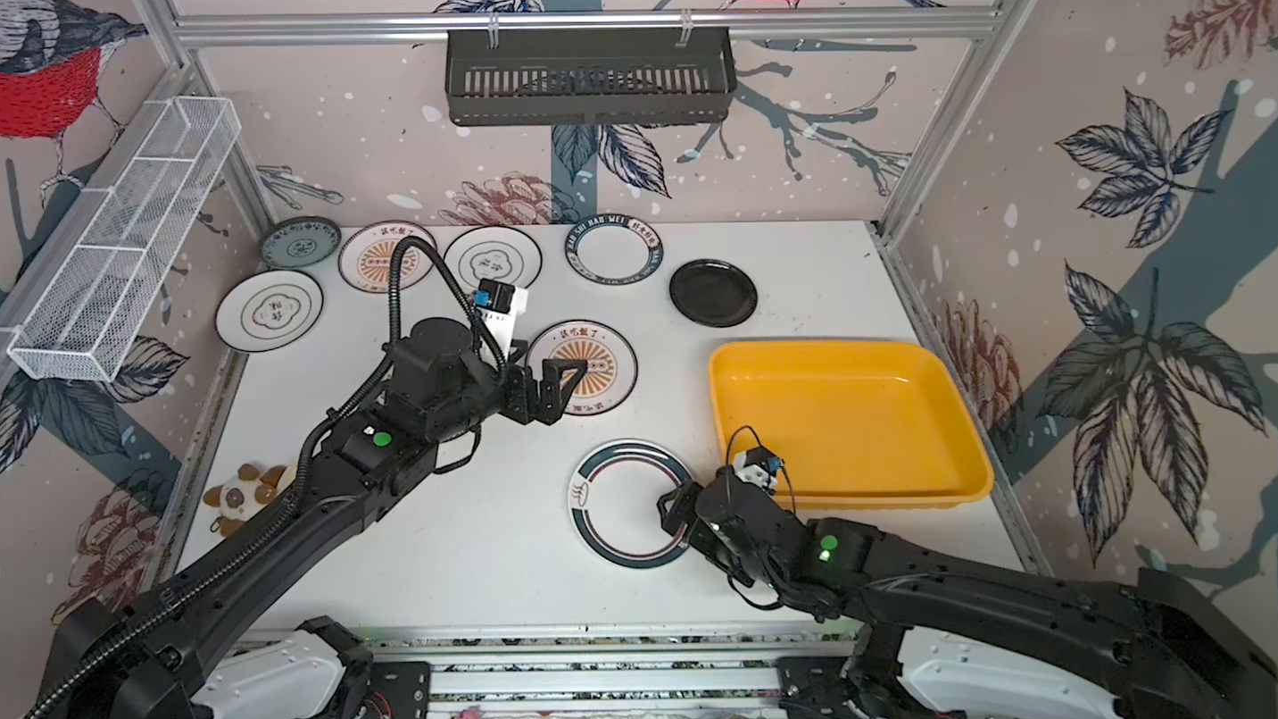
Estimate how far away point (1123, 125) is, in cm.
73.7
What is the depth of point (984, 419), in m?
1.013
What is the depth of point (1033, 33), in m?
0.920
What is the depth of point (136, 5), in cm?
89.4
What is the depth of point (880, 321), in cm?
109.7
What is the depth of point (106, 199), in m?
0.770
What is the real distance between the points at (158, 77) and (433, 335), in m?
0.675
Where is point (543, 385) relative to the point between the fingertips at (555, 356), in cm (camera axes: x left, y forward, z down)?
1.3, -9.7, 1.9
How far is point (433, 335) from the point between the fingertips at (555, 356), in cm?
20.7
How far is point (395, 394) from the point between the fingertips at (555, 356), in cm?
22.8
